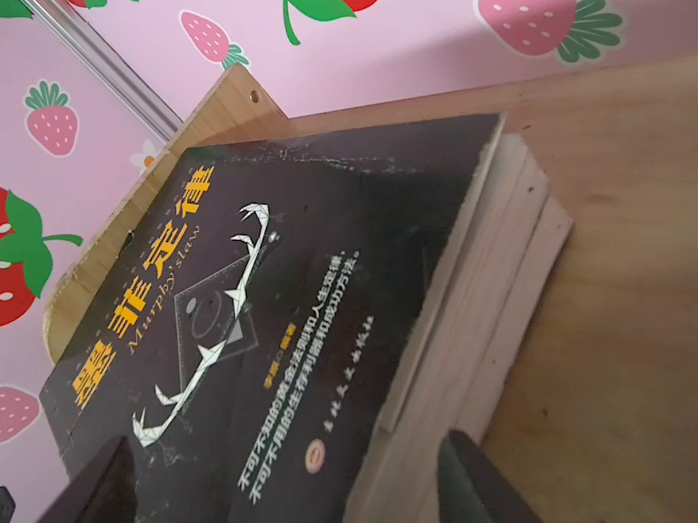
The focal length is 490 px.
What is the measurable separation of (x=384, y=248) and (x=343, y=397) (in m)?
0.036

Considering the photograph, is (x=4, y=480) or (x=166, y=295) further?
(x=4, y=480)

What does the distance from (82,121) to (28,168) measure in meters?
0.095

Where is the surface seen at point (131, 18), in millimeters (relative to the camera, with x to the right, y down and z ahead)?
(-275, -288, 561)

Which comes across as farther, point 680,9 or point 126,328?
point 680,9

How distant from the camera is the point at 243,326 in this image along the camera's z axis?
156 mm

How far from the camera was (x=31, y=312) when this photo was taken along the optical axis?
61.9 centimetres

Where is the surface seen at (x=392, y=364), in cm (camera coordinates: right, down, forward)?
(0.9, 2.0, 11.3)

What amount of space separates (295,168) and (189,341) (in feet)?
0.228

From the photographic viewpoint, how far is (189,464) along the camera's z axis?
14.2cm

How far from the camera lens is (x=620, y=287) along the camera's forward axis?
136mm

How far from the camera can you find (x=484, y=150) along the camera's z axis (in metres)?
0.123

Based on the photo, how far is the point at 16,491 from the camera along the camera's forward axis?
2.058ft

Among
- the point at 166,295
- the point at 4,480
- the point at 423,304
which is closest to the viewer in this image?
the point at 423,304

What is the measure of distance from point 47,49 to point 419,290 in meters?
0.701

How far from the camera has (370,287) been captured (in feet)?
0.415

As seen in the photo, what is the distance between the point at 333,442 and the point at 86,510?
0.053 m

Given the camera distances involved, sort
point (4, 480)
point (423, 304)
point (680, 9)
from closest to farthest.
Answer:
point (423, 304), point (680, 9), point (4, 480)

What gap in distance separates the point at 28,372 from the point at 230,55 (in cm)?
46.7

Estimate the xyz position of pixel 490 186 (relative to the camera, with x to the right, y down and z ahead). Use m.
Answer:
(0.034, -0.018, 0.124)

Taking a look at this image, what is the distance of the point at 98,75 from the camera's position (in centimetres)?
64.4

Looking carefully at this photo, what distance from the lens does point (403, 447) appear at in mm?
115

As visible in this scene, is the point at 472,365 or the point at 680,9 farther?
the point at 680,9
